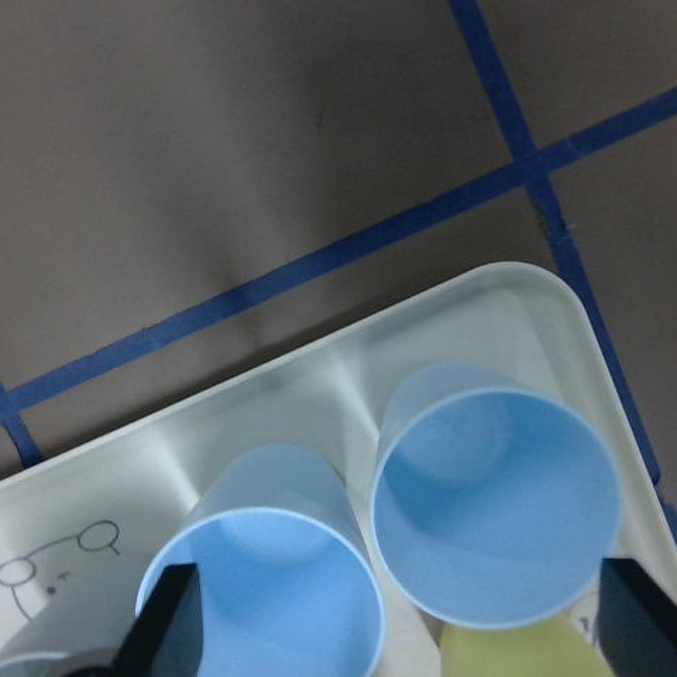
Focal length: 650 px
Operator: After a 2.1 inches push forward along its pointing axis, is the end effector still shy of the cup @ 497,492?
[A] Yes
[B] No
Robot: A
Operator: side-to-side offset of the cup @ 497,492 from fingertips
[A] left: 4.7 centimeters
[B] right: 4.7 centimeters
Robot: B
